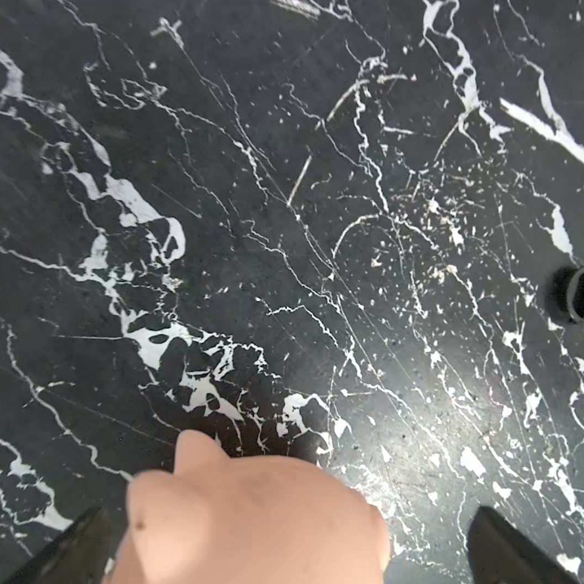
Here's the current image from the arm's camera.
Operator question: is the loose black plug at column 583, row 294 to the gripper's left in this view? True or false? False
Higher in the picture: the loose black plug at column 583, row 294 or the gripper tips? In the picture, the loose black plug at column 583, row 294 appears higher than the gripper tips.
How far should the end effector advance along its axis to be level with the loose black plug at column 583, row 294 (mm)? Looks like 146 millimeters.
